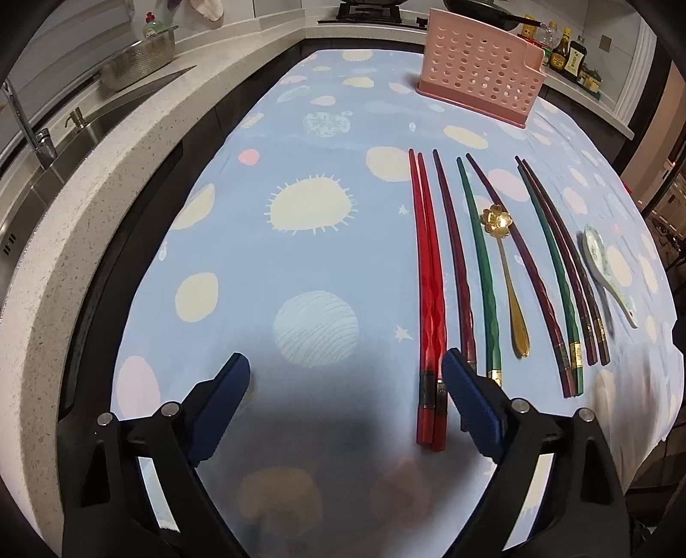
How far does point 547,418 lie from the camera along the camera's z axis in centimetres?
5.5

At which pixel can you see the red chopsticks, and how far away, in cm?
(431, 309), 14.9 cm

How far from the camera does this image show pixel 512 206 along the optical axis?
0.20 m

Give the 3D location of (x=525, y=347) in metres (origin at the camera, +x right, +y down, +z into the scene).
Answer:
(0.114, 0.043, 0.133)

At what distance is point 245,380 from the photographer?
0.11 meters

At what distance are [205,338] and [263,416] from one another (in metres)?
0.06

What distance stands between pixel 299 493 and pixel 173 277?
0.517ft

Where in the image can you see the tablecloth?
[299,142]

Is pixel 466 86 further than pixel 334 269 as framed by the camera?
Yes

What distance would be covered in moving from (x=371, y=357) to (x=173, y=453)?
108 mm

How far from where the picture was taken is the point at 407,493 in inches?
3.89

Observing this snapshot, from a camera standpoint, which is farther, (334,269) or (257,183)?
(257,183)

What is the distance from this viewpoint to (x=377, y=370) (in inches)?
5.27

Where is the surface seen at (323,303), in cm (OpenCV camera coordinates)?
(-1.2, 1.4, 15.2)

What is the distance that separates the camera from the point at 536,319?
14.6cm

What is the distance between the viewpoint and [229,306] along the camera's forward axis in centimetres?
15.0

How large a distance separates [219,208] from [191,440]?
17.4 cm

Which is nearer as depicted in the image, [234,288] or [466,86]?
[234,288]

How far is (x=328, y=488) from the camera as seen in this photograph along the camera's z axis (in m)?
0.10
